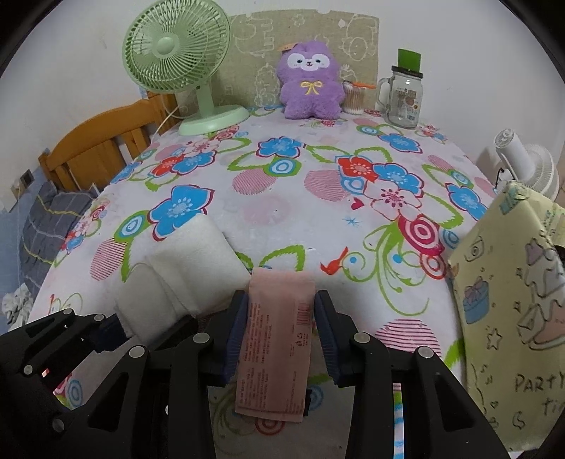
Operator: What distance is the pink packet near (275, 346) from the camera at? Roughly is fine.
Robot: 11 cm
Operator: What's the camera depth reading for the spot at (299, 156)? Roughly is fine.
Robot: 28 cm
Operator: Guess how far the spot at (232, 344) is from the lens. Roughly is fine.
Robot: 8 cm
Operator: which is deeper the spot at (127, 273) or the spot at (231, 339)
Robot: the spot at (127, 273)
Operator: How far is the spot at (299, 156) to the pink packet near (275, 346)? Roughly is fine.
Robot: 25 cm
